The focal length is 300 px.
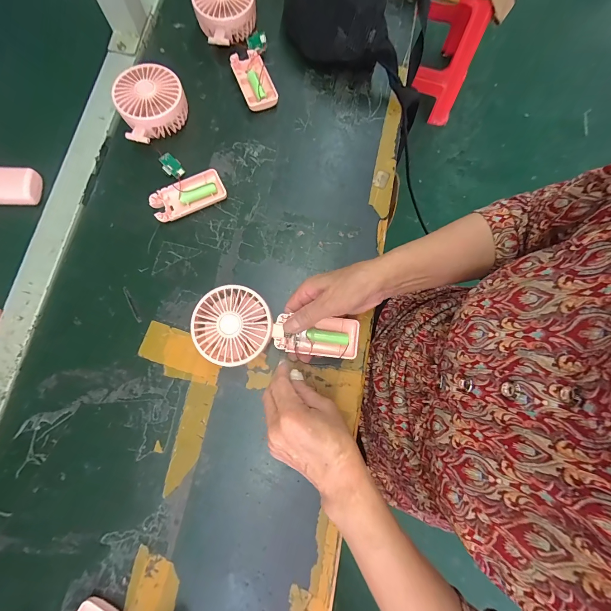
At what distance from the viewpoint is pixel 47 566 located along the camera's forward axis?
1.018ft

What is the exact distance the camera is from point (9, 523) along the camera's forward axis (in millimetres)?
319

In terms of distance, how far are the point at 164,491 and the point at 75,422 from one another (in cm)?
13.0

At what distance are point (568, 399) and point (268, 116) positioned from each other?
1.552 feet

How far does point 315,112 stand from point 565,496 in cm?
49.3

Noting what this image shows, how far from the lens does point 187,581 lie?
12.29 inches

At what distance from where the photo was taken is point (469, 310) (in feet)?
0.901

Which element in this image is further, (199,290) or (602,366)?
(199,290)

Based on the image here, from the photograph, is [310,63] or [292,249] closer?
[292,249]

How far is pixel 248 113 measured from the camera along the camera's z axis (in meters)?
0.430

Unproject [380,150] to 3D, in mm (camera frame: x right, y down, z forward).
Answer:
(106, -219, 421)

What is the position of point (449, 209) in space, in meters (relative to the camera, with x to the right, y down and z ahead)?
(0.625, -0.415, 1.296)

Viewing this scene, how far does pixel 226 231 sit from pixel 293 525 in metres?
0.353

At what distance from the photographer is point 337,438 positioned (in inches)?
10.27

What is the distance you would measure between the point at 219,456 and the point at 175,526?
0.080m

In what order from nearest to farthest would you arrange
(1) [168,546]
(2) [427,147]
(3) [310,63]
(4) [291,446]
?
(4) [291,446] < (1) [168,546] < (3) [310,63] < (2) [427,147]

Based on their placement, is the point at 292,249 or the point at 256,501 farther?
the point at 292,249

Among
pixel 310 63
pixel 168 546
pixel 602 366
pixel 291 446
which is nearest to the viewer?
pixel 602 366

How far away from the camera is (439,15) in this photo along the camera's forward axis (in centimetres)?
131.5

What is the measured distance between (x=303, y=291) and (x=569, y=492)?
25.1 cm

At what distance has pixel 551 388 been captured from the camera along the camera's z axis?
0.655ft

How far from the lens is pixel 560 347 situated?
0.668 ft

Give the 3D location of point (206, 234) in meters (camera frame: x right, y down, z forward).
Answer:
(-0.130, -0.093, 0.392)
